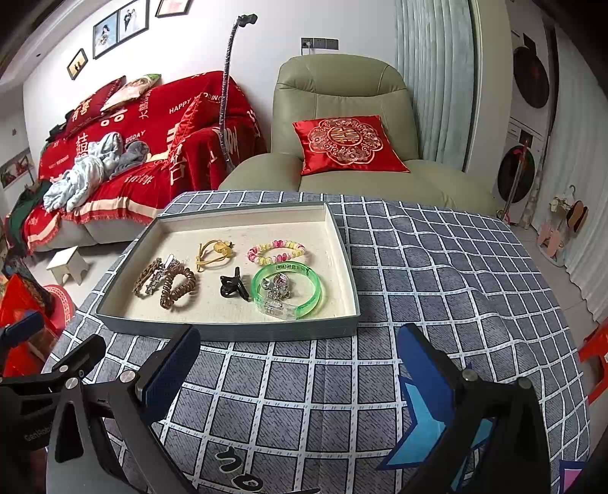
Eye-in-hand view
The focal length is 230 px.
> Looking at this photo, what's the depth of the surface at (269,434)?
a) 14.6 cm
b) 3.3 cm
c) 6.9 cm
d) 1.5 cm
a
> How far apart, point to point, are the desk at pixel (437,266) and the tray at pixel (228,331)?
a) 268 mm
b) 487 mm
a
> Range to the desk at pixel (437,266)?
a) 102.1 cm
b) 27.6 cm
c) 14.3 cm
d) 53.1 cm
b
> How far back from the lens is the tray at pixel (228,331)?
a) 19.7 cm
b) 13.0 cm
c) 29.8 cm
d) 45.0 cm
a
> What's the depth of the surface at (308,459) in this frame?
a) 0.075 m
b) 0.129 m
b
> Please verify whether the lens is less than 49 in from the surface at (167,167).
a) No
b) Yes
b
